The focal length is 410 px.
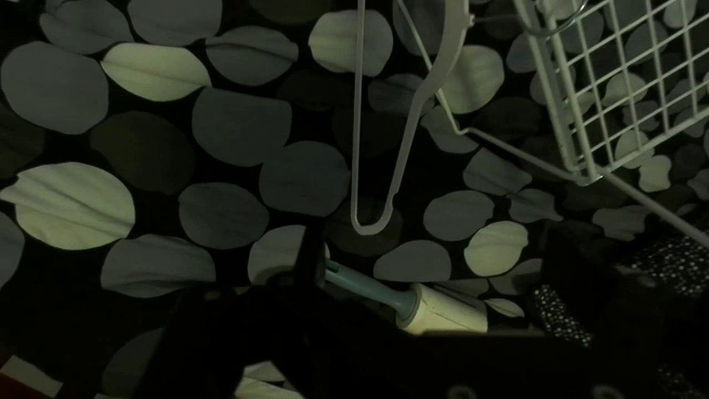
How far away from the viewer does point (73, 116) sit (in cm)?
39.2

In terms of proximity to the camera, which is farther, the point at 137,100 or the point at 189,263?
the point at 189,263

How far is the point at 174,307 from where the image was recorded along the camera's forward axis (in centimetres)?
43.1

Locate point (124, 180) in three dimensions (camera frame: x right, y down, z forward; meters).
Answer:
(-0.247, -0.022, 0.430)

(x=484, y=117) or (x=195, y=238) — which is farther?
(x=484, y=117)

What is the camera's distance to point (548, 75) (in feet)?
1.002

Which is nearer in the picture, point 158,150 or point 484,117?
point 158,150

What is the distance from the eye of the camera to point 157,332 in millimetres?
423

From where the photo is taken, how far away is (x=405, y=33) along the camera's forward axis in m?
0.439

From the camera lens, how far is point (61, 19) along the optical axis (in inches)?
15.21

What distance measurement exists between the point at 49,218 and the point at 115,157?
92 millimetres

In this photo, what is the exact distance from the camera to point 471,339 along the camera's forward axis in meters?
0.095

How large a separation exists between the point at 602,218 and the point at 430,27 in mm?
342

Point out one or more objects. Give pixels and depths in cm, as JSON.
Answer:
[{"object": "lint roller", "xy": [442, 310], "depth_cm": 50.4}]

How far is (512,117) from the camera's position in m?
0.494

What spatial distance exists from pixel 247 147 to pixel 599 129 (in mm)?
419

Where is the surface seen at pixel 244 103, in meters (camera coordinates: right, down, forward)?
(-0.113, -0.098, 0.406)

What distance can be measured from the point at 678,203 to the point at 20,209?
0.801 metres
